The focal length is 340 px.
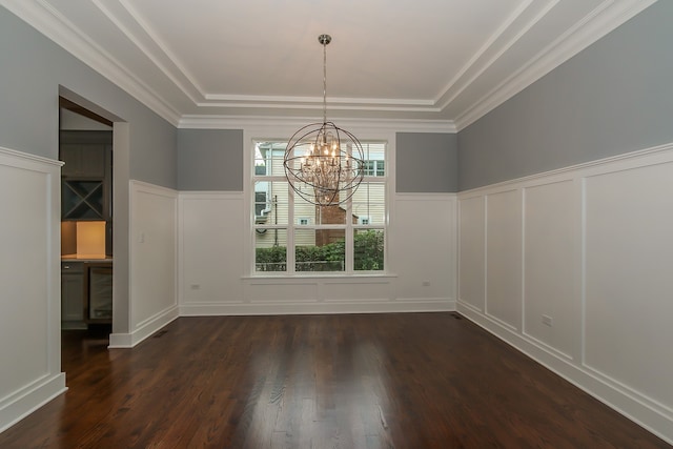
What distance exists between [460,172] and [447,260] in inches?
54.8

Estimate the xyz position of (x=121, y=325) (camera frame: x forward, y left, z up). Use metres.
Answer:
(3.82, 2.41, -1.13)

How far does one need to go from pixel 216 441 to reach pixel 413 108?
14.5 feet

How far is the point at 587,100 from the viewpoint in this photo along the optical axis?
2.84 metres

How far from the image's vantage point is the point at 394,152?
17.7 feet

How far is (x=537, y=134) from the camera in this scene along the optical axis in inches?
137

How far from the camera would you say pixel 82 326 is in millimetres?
4449

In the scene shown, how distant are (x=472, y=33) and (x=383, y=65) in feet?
3.13

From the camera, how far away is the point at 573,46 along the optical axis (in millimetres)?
2943

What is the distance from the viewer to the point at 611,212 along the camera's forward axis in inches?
103

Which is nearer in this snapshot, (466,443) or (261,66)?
(466,443)

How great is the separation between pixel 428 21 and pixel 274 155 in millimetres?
3099

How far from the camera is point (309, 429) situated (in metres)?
2.29

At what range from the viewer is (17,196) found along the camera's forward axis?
7.87 ft

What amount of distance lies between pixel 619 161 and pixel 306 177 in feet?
8.06

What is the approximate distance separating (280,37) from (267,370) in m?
3.11

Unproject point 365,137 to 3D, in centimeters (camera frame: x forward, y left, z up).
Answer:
(533, -45, 136)

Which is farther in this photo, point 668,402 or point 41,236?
point 41,236

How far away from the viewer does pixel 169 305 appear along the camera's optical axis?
4.83 metres

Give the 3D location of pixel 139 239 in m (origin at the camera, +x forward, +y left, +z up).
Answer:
(4.02, 2.32, -0.17)

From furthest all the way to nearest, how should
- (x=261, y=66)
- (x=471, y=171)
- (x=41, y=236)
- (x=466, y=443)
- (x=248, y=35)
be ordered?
(x=471, y=171) > (x=261, y=66) > (x=248, y=35) > (x=41, y=236) > (x=466, y=443)

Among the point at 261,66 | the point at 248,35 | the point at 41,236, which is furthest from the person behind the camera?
the point at 261,66
